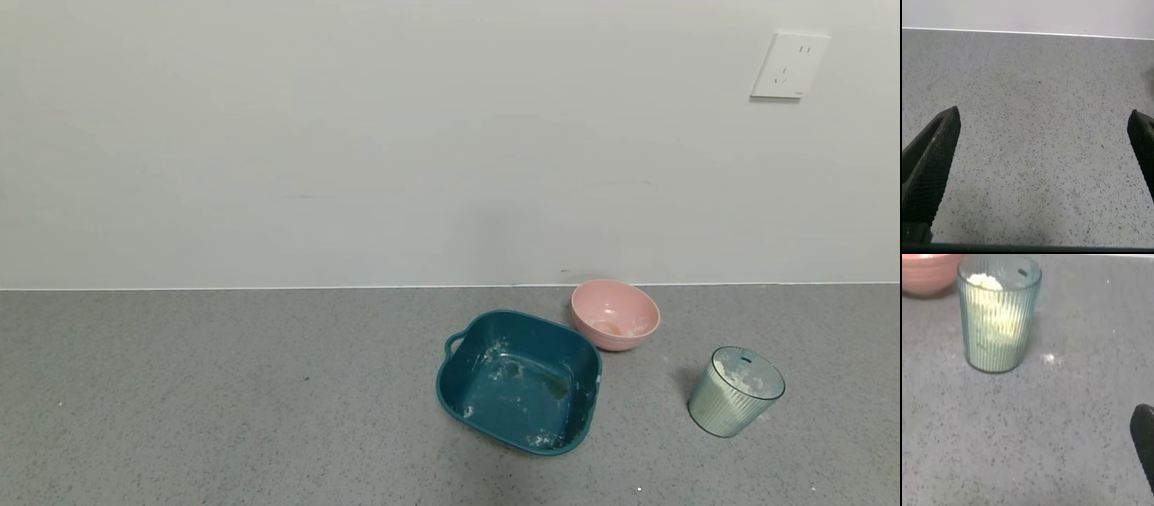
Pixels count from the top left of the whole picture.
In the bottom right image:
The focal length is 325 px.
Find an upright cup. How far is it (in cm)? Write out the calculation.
Location: (999, 312)
Edge pixels: (961, 312), (1034, 312)
Size in pixels = 1034 - 961 = 73 px
True size ≈ 7.7 cm
Depth = focal length × true size / size in pixels = 325 × 7.7 / 73 = 34.3 cm
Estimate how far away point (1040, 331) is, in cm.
43.9
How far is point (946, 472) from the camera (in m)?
0.298
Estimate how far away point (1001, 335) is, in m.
0.340
